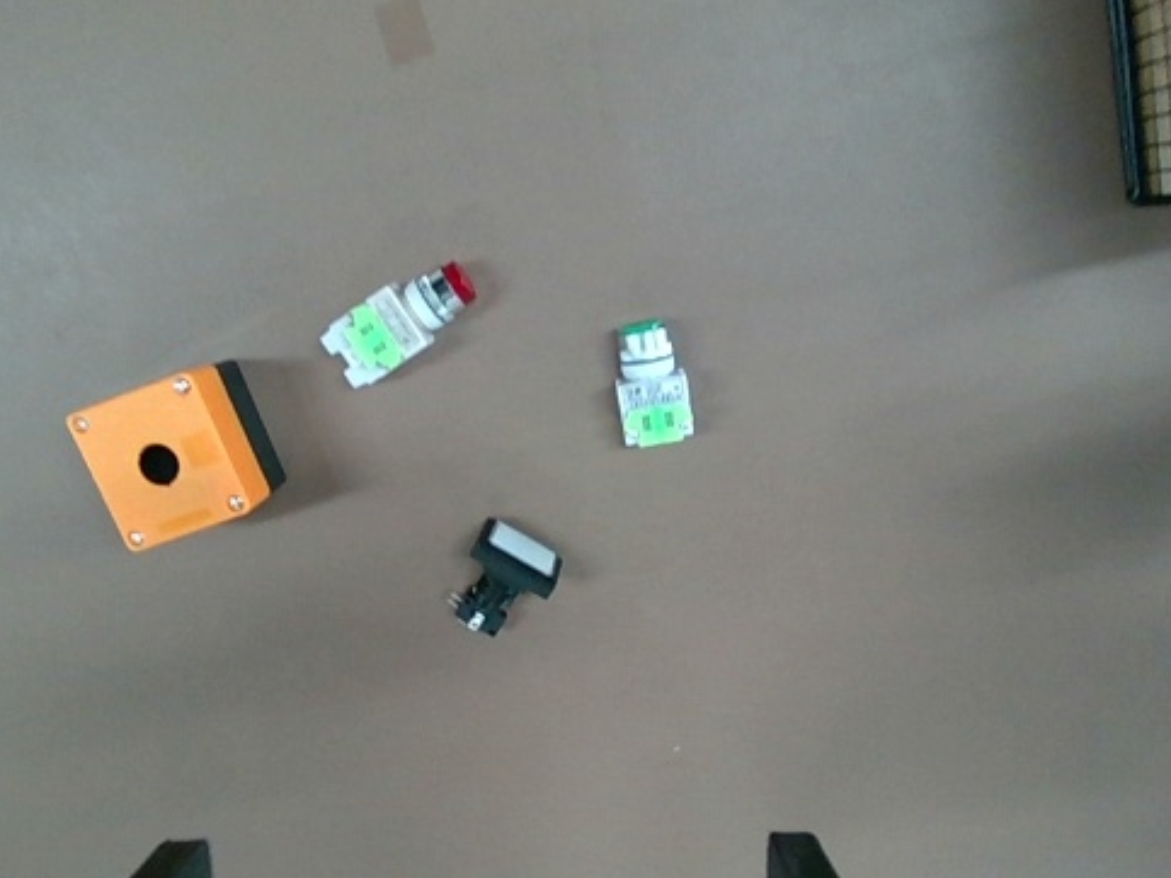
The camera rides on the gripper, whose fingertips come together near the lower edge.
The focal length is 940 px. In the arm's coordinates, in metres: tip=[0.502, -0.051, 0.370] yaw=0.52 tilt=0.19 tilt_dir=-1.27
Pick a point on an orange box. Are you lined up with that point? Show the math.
Orange box: at (178, 454)
Spot straight below the gripper: (564, 428)
Error right in the picture ≈ -0.195 m
Error up in the picture ≈ 0.002 m
Picture right, in the arm's axes = (cos(yaw), sin(yaw)) = (cos(0.52), sin(0.52)) = (0.868, 0.497)
Picture up, in the arm's axes = (-sin(yaw), cos(yaw)) = (-0.497, 0.868)
Move = error right × picture right + error up × picture up = -0.195 × (0.868, 0.497) + 0.002 × (-0.497, 0.868) = (-0.170, -0.095) m
Goal = tip + move = (0.502, -0.051) + (-0.170, -0.095) = (0.332, -0.146) m
Length of the move = √((-0.170)² + (-0.095)²) = 0.195 m
Lined up (within 0.02 m)? 0.195 ≥ 0.02, so no
